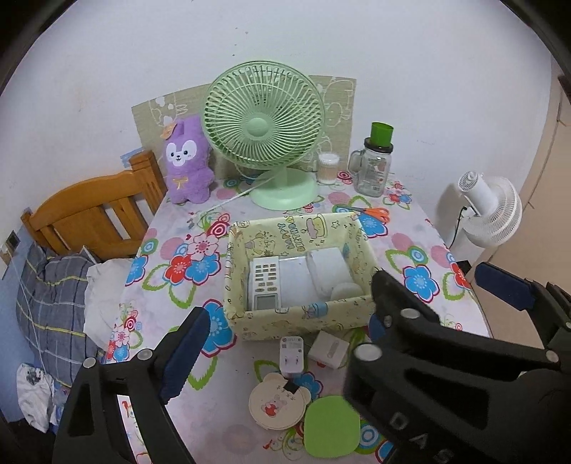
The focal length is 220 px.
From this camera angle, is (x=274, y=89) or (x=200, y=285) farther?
(x=200, y=285)

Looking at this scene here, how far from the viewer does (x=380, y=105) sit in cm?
46.8

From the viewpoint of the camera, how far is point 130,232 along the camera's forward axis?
0.671 meters

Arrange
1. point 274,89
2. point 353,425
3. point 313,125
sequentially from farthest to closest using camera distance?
1. point 313,125
2. point 274,89
3. point 353,425

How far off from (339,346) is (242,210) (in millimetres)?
365

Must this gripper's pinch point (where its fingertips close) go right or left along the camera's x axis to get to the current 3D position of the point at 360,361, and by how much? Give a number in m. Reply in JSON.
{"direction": "right", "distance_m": 0.019}

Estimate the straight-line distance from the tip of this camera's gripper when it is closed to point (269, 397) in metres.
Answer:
0.193

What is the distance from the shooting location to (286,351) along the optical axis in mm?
241

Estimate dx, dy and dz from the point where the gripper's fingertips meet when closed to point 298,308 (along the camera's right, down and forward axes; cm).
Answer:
(1.2, 2.9, 10.0)

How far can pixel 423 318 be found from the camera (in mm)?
64

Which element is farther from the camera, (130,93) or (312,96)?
(130,93)

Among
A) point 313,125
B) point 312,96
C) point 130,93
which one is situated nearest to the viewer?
point 312,96

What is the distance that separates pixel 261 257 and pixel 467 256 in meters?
1.461

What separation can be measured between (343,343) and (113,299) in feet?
1.712

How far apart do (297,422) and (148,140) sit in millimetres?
713

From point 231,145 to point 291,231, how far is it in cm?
18.8

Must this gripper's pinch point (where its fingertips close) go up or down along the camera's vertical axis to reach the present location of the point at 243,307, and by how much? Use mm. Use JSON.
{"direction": "down", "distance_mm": 45}

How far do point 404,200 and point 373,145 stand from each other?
181 mm

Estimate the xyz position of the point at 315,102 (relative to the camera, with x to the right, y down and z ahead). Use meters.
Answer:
(0.043, -0.234, 0.290)

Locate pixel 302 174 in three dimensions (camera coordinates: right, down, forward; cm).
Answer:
(3.7, -19.9, 55.6)

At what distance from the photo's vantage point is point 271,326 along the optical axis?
9.89 inches

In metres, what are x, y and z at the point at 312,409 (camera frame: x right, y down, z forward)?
(0.031, 0.206, 0.227)

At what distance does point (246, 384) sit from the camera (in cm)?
25.8

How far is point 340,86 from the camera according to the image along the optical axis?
1.413 feet

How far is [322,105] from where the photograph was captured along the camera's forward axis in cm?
29.8

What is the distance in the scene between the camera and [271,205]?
0.497 metres

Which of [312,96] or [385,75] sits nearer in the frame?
[312,96]
